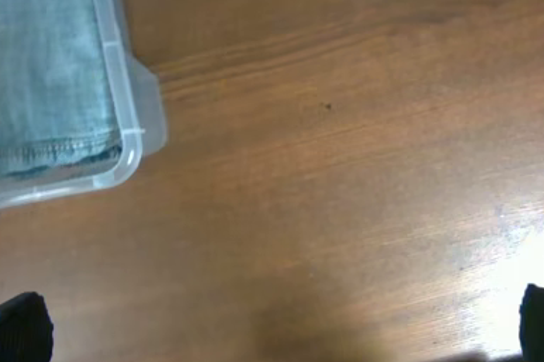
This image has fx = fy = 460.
how far from the grey jeans at x=0, y=111 are the gripper tips right now
I need it in millimetres. No need to be exact. Reply in plain English.
Answer:
304 millimeters in a straight line.
The container at x=4, y=193 right of the gripper? (Y/N)
Answer:
N
Distance from the jaw tips to the container at x=4, y=193 along the approach axis in millimetres? No need to be exact. Reply in plain English.
Answer:
I'd say 198 millimeters.
